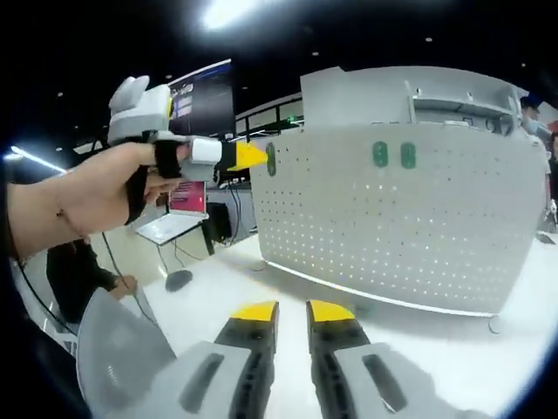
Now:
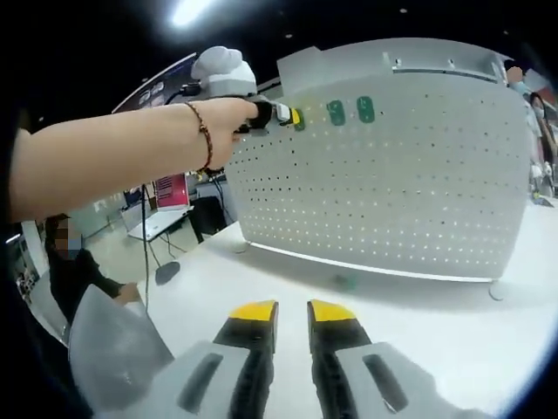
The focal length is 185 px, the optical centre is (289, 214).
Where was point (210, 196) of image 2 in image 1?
[219, 203]
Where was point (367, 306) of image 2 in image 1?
[373, 332]
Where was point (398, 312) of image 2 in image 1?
[399, 339]
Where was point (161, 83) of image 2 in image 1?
[191, 85]
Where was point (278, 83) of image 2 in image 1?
[299, 98]
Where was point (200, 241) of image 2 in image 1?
[210, 249]
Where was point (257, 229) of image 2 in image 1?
[273, 248]
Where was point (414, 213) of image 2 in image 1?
[424, 252]
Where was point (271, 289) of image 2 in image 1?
[284, 308]
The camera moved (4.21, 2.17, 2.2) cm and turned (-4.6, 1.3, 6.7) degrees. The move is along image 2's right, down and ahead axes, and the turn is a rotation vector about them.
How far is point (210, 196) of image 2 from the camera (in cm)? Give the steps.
In image 1: (219, 203)
Lens distortion: too large to triangulate
Depth ≈ 265.8 cm
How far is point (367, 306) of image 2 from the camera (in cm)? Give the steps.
In image 1: (373, 332)
Lens distortion: too large to triangulate
Depth ≈ 27.4 cm
